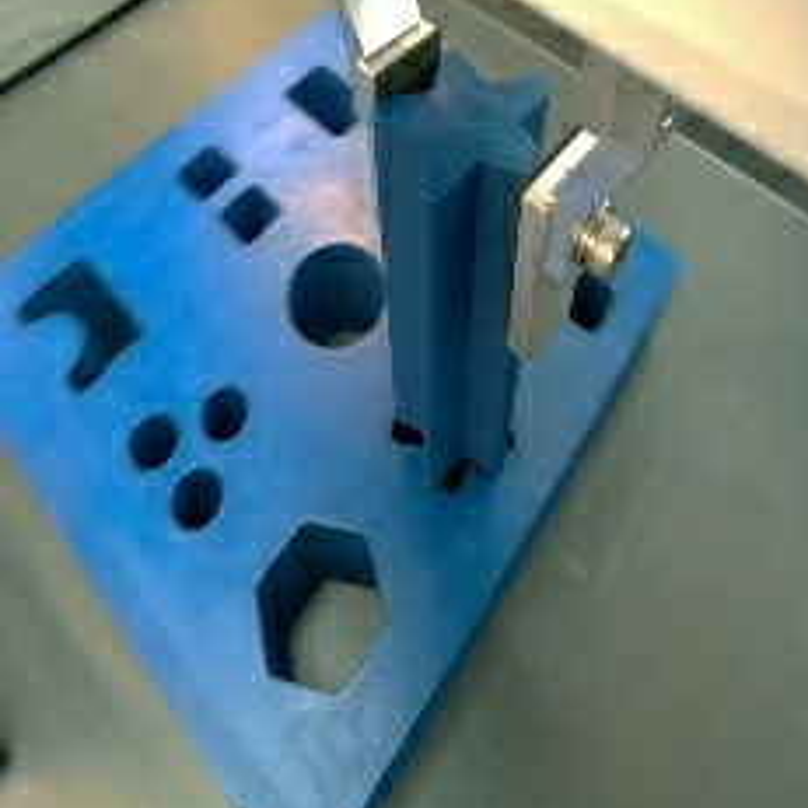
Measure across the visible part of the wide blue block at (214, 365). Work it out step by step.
Physical size ≈ 23.4 cm
Edges: (36, 242), (511, 569)
Apparent size = sqrt((511 - 36)^2 + (569 - 242)^2) = 577 px
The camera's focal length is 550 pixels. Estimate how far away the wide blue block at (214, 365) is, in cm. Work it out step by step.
Distance from the camera = focal length * physical size / apparent size = 550 * 23.4 / 577 = 22.3 cm
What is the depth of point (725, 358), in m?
0.284
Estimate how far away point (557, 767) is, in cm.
20.5
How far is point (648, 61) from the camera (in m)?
0.079
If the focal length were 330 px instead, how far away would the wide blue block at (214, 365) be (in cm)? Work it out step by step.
Distance from the camera = focal length * physical size / apparent size = 330 * 23.4 / 577 = 13.4 cm
